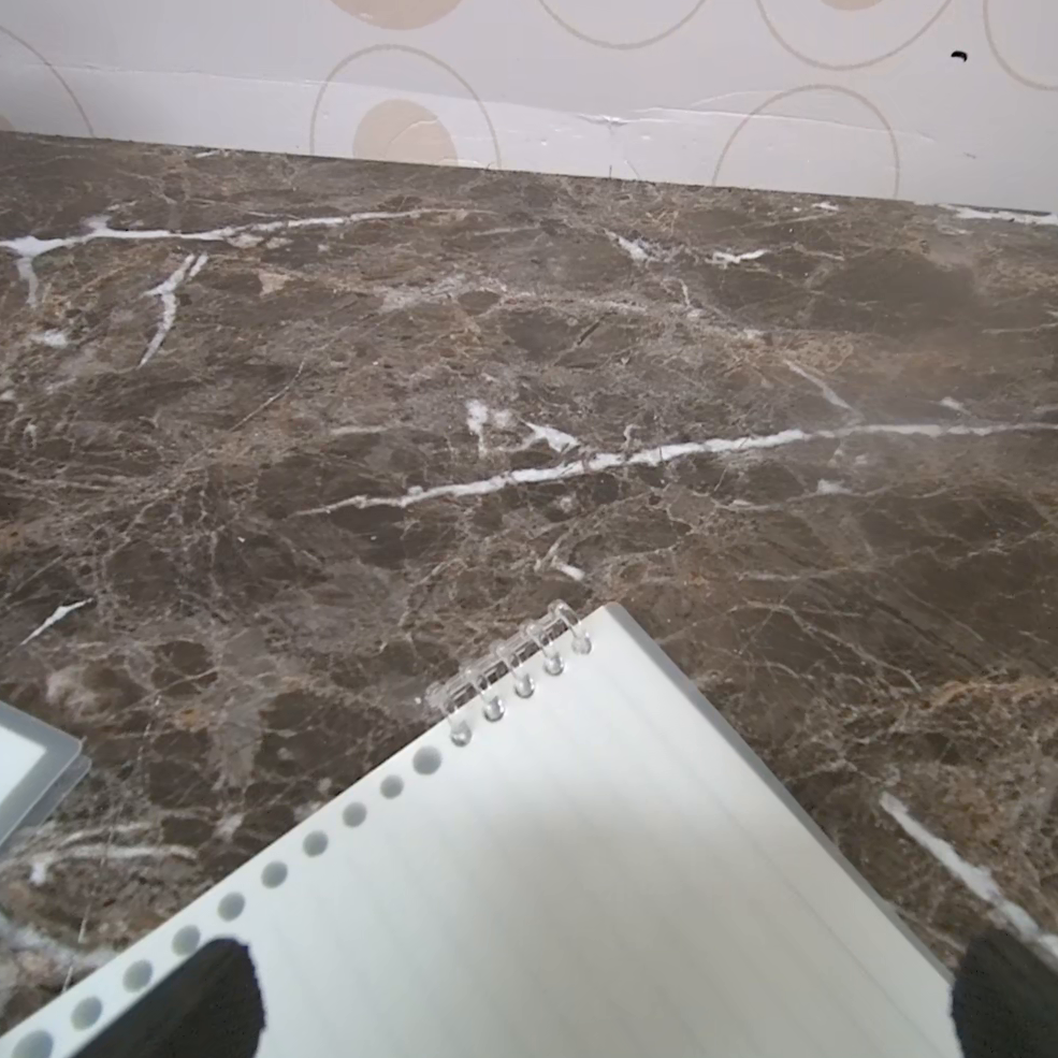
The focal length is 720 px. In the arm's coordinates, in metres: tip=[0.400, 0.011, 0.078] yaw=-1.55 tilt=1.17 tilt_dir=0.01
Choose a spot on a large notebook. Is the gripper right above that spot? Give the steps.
Large notebook: pixel (600, 996)
Where the gripper would land: (594, 1054)
Error right in the image ≈ 0.001 m
Error up in the image ≈ 0.010 m
Image right, in the arm's axes = (cos(yaw), sin(yaw)) = (cos(-1.55), sin(-1.55)) = (0.021, -1.000)
Image up, in the arm's axes = (-sin(yaw), cos(yaw)) = (1.000, 0.021)
Move = error right × image right + error up × image up = 0.001 × (0.021, -1.000) + 0.010 × (1.000, 0.021) = (0.010, -0.001) m
Target = tip + move = (0.400, 0.011) + (0.010, -0.001) = (0.410, 0.010) m
Distance to move = √(0.010² + (-0.001)²) = 0.010 m
Lined up (within 0.02 m)? 0.010 < 0.02, so yes
